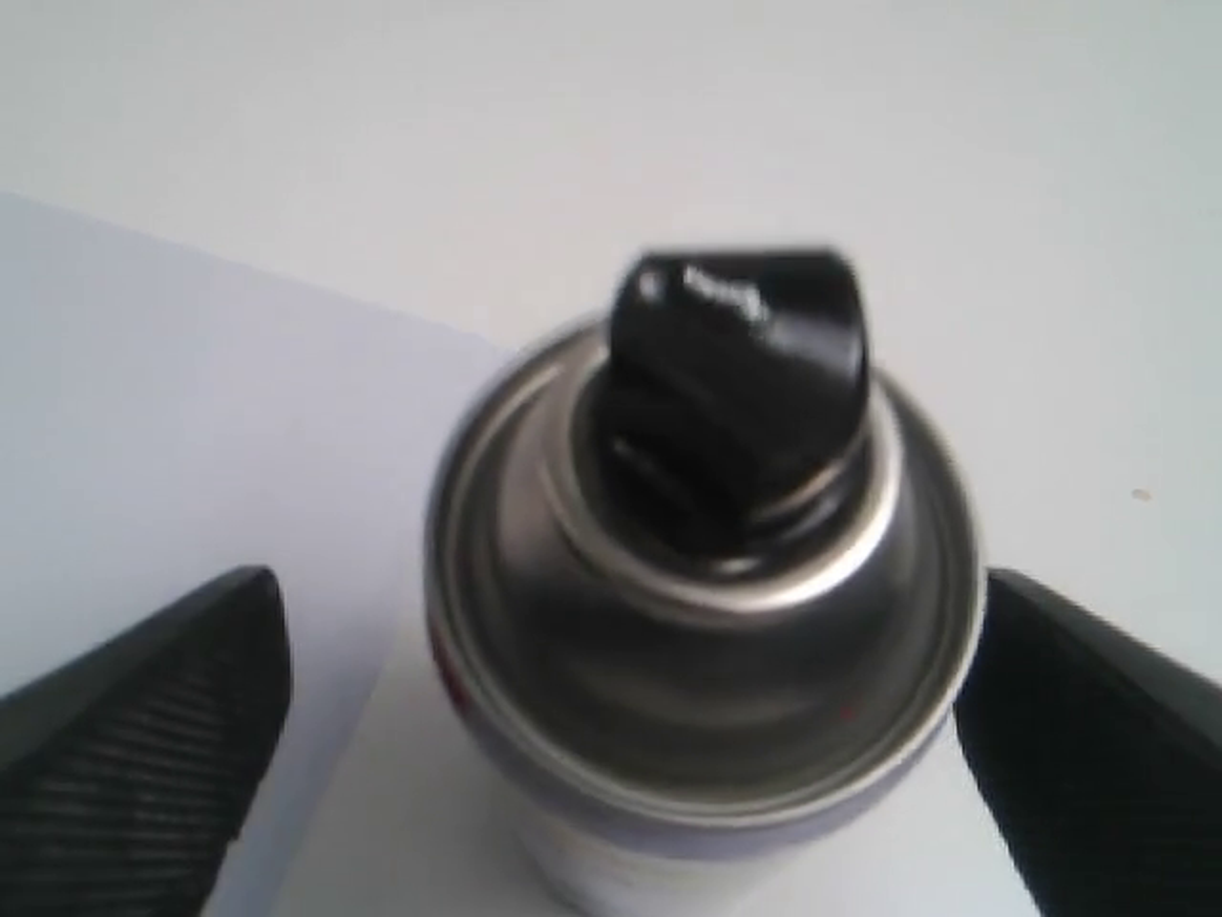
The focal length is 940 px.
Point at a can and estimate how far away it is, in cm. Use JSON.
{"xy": [701, 669], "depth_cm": 8.4}
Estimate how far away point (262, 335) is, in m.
0.27
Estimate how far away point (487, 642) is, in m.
0.09
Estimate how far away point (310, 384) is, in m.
0.26
